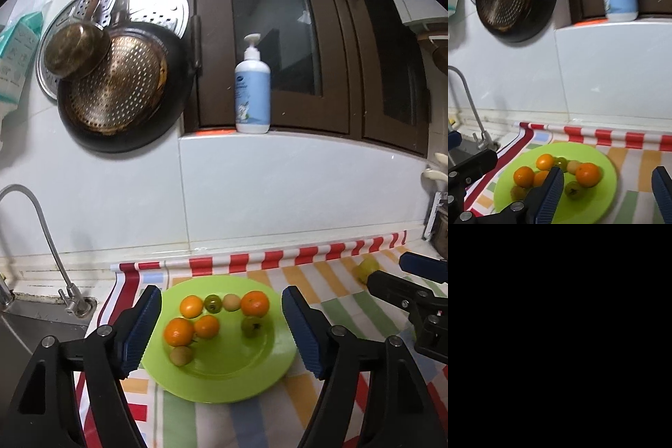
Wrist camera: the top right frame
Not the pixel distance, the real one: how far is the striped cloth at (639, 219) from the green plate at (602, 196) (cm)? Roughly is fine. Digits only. 7
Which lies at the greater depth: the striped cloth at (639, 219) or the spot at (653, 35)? spot at (653, 35)
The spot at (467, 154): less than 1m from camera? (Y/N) Y
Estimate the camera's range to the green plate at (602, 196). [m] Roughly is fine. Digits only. 0.26
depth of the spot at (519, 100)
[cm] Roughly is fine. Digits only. 49
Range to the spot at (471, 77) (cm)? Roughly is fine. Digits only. 55
